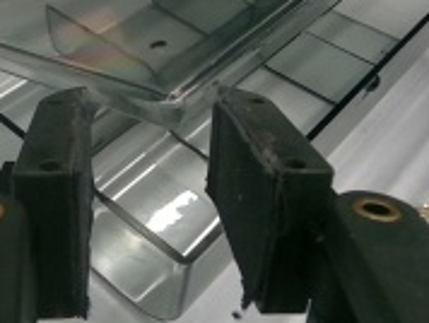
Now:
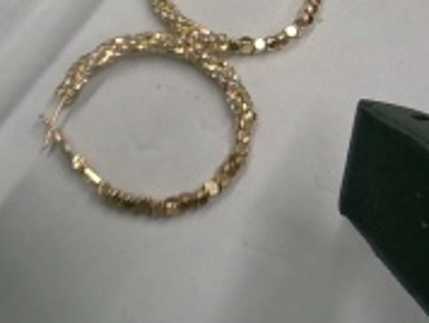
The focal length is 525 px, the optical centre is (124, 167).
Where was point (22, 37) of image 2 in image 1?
hidden
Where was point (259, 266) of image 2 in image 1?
out of view
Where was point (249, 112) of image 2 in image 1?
out of view
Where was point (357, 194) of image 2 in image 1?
on the gripper
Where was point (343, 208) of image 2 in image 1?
on the gripper
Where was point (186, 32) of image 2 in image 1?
out of view
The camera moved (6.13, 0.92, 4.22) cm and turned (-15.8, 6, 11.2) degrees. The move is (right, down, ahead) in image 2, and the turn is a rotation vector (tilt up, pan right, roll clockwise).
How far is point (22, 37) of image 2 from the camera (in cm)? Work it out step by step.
Same point in image 1: hidden, so can't triangulate
Estimated depth ≈ 12.7 cm
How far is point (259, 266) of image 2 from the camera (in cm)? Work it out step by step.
Same point in image 1: out of view, so can't triangulate
Estimated depth ≈ 10.4 cm
